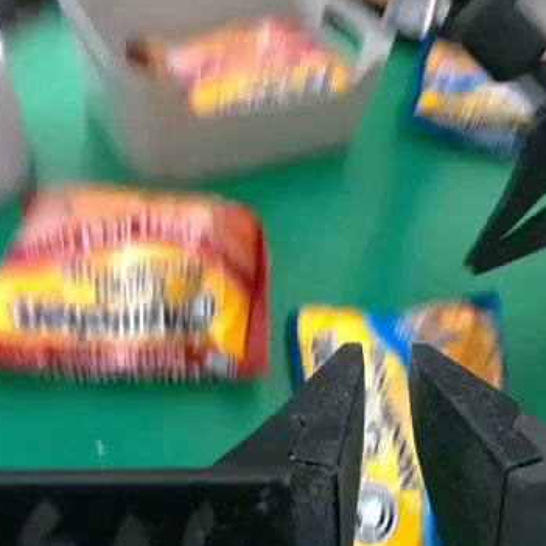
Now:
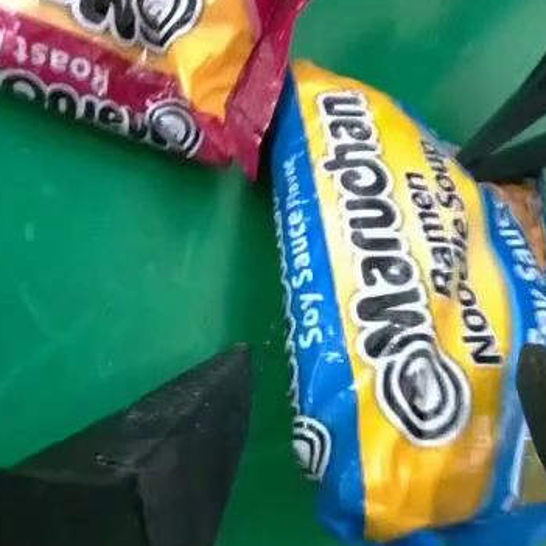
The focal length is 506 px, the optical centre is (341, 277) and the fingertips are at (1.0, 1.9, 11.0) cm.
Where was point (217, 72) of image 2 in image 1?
[234, 331]
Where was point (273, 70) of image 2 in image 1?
[262, 318]
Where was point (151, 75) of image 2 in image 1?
[203, 346]
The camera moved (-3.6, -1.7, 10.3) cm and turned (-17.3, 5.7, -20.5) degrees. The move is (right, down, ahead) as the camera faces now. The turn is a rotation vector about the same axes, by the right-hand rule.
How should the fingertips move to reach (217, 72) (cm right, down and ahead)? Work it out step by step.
Same point in image 1: (234, 331)
Lens distortion: small
Without the rotation = (234, 331) rotated by (17.3, -5.7, 20.5) degrees = (193, 126)
Shift in y = 126 - 72 = 54 px
Pixels from centre = 126 - 277 = -151 px
Depth = (focal length * move down - pixels from centre * move ahead) / shift = (506 * (-1.7) - (-151) * 10.3) / 54 = (-860.2 - (-1555.3)) / 54 = 695.1 / 54 = 12.9 cm
Right of the camera = (x - centre x) * depth / focal length = (217 - 341) * 12.9 / 506 = -3.2 cm
Down from the camera = (y - centre y) * depth / focal length = (72 - 277) * 12.9 / 506 = -5.2 cm
From the fingertips = (right, down, depth) - fingertips = (-3.2, -5.2, 12.9) - (1.0, 1.9, 11.0) = (-4.2, -7.1, 1.9) cm
Is that point where the fingertips would close? no
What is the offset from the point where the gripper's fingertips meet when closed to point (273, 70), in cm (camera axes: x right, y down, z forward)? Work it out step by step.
Same point in image 1: (262, 318)
Lens distortion: small
Without the rotation = (262, 318) rotated by (17.3, -5.7, 20.5) degrees = (225, 124)
Shift in y = 124 - 70 = 54 px
Pixels from centre = 124 - 277 = -153 px
Depth = (focal length * move down - pixels from centre * move ahead) / shift = (506 * (-1.7) - (-153) * 10.3) / 54 = (-860.2 - (-1575.9)) / 54 = 715.7 / 54 = 13.3 cm
Right of the camera = (x - centre x) * depth / focal length = (273 - 341) * 13.3 / 506 = -1.8 cm
Down from the camera = (y - centre y) * depth / focal length = (70 - 277) * 13.3 / 506 = -5.4 cm
From the fingertips = (right, down, depth) - fingertips = (-1.8, -5.4, 13.3) - (1.0, 1.9, 11.0) = (-2.8, -7.3, 2.3) cm
Is that point where the fingertips would close? no
